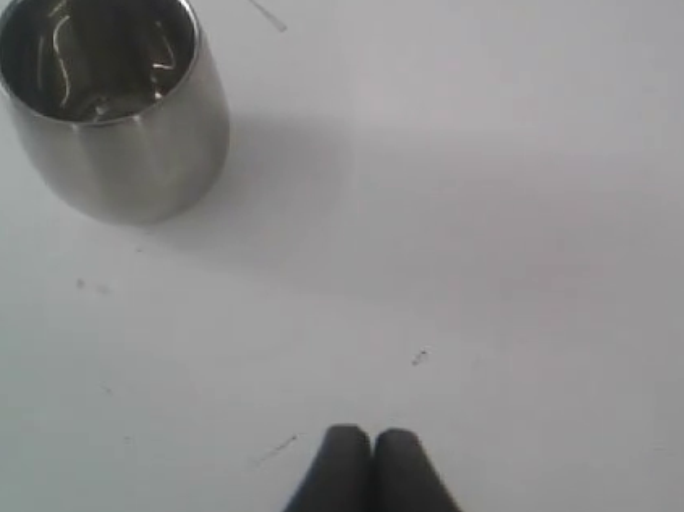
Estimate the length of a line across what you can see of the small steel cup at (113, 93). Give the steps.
Physical size ≈ 7.2 cm
Edge pixels: (18, 128), (211, 58)
Size in pixels = sqrt((211 - 18)^2 + (128 - 58)^2) = 205 px
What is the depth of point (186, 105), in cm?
29.1
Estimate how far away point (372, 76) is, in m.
0.388
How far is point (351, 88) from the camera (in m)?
0.384
